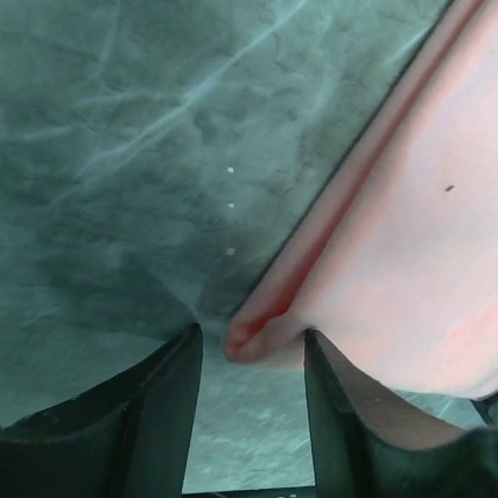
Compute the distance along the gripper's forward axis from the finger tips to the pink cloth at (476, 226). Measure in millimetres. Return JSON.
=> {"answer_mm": 40}
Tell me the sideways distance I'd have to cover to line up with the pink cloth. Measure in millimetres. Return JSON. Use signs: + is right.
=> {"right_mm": 80}
